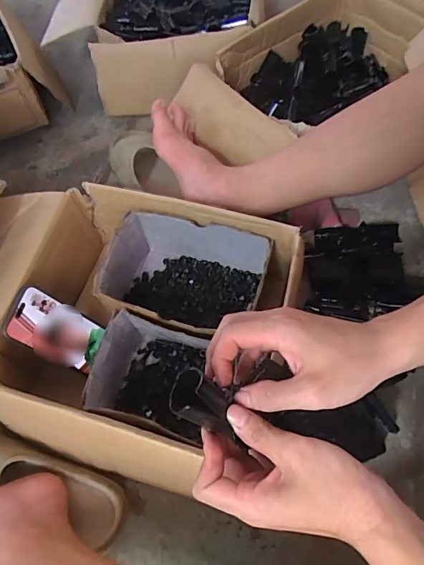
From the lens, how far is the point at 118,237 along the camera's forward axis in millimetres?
580

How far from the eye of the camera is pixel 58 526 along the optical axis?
0.420 metres

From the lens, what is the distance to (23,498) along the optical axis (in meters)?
0.430

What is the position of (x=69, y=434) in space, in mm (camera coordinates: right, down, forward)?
(-156, 167, 449)

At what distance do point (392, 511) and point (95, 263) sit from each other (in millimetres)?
534

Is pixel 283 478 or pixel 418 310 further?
pixel 418 310

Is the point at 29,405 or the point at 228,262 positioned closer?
the point at 29,405

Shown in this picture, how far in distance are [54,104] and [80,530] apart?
769mm

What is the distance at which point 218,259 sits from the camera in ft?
2.059

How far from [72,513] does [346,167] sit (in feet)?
1.750

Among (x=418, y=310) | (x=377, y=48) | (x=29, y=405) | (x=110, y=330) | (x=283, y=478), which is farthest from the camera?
(x=377, y=48)

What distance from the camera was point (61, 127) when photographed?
0.849 m

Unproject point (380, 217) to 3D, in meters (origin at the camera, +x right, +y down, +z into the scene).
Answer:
(0.281, -0.108, 0.684)

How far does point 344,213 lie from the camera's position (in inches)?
26.94

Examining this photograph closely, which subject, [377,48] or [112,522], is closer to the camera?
[112,522]

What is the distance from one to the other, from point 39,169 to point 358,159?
1.959 feet

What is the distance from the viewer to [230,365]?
33.0cm

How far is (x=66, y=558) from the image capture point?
39.0 cm

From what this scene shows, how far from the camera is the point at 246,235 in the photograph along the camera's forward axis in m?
0.561

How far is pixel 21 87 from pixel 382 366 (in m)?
0.796

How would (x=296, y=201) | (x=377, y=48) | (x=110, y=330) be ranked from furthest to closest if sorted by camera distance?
(x=377, y=48), (x=296, y=201), (x=110, y=330)

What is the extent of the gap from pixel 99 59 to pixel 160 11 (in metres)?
0.180

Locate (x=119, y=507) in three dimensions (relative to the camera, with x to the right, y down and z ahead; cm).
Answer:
(-10.7, 26.0, 47.4)
